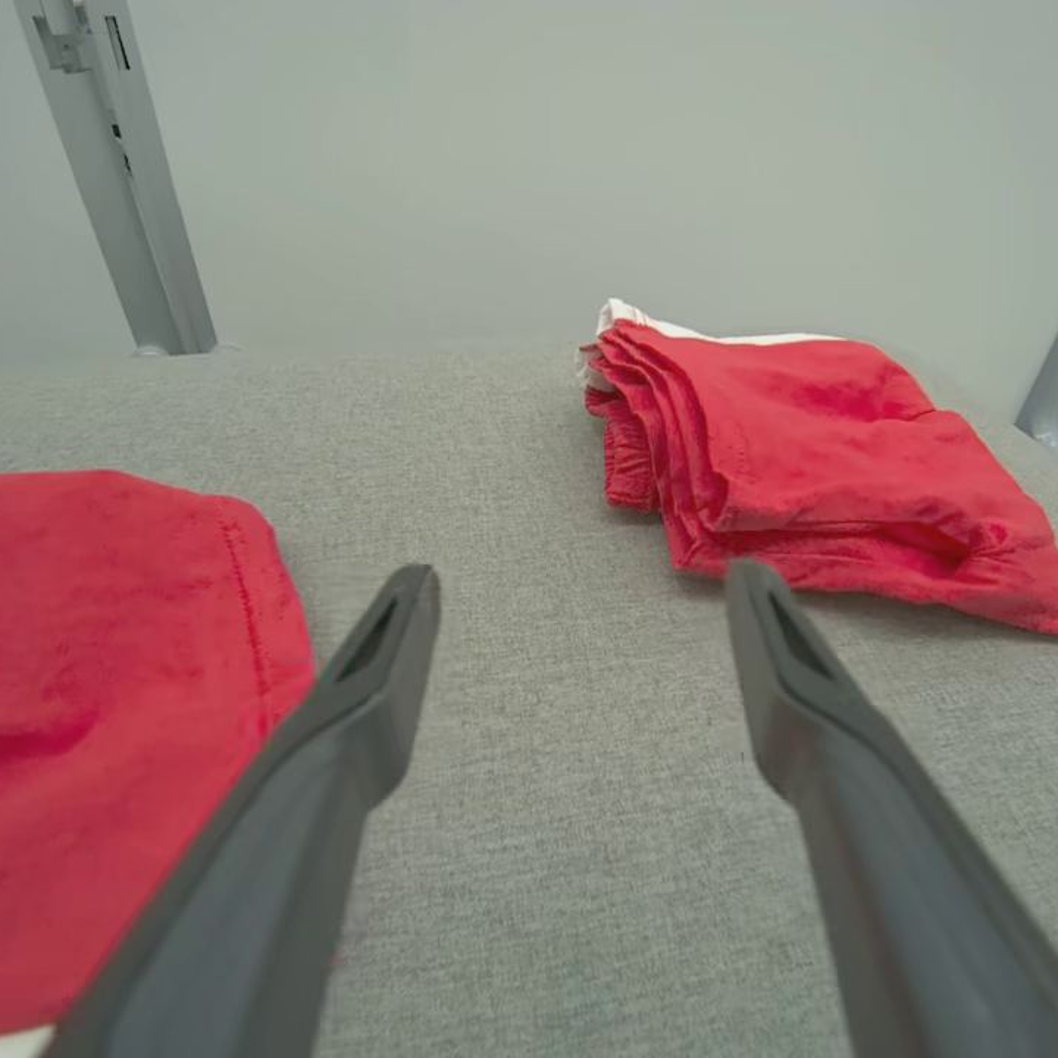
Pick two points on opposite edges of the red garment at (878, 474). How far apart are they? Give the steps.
Real size ≈ 15.6 cm
Endpoints: (605, 428), (1031, 501)
Size in the image = sqrt((1031 - 605)^2 + (501 - 428)^2) = 432 px
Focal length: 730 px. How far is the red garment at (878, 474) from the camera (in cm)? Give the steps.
Distance = focal length * real size / size in the image = 730 * 15.6 / 432 = 26.4 cm
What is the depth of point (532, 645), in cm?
22.9
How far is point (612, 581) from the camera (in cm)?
25.2
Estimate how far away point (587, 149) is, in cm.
62.9
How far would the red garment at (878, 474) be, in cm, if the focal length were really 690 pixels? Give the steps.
Distance = focal length * real size / size in the image = 690 * 15.6 / 432 = 24.9 cm
